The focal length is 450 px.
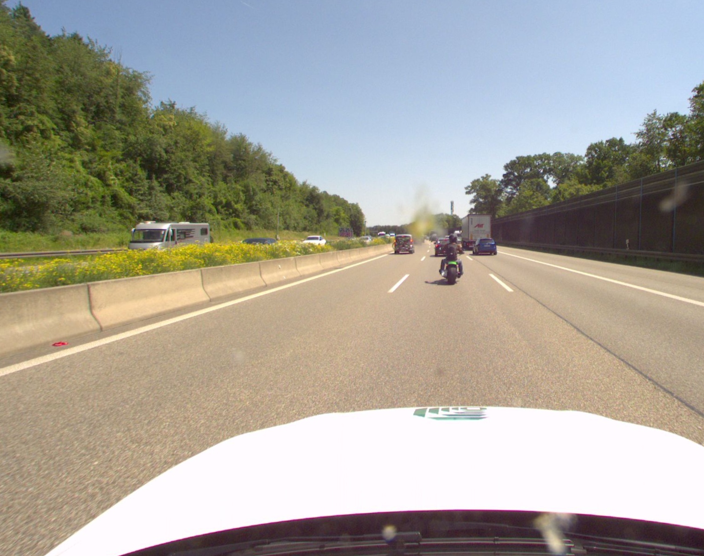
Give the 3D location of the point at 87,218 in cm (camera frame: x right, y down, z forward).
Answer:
(-2349, -572, 4724)

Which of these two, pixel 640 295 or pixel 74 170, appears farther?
pixel 74 170

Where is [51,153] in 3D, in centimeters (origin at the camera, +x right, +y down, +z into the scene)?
(-2340, -1018, 4142)

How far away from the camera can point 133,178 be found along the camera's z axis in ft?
182

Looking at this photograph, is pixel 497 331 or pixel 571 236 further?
pixel 571 236

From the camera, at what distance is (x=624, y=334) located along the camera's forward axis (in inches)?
247

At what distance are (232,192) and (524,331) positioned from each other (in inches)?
2991

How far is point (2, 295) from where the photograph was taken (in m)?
7.35

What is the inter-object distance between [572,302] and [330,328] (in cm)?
546

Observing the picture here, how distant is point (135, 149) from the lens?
6191 cm

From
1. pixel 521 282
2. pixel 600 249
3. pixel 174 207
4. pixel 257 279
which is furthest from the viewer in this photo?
pixel 174 207

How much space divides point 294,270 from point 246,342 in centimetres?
1150

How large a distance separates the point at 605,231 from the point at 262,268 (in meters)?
25.2

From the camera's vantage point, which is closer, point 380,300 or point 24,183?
point 380,300

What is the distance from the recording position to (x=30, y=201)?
39.9 m

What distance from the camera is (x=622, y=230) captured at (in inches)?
1033

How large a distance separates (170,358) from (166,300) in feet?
15.2

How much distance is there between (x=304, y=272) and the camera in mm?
19659

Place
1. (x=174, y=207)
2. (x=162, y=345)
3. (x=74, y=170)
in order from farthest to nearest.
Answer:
(x=174, y=207) → (x=74, y=170) → (x=162, y=345)

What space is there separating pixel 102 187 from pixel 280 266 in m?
43.4

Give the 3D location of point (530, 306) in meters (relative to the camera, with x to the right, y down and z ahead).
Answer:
(3.86, 0.62, 9.21)

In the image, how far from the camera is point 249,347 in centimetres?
685

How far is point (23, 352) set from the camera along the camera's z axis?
7359 millimetres
